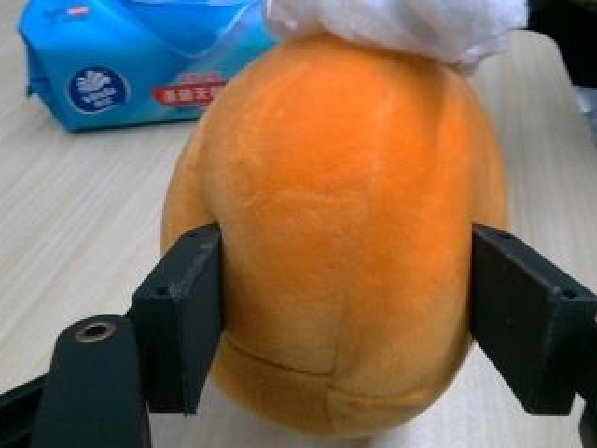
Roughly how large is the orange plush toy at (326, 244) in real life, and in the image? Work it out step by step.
True size ≈ 8.4 cm
Edge pixels: (270, 418), (389, 50)
Size in pixels = √((389 − 270)² + (418 − 50)²) = 387 px
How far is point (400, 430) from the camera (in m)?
0.15
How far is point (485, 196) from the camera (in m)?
0.10
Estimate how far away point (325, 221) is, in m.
0.08
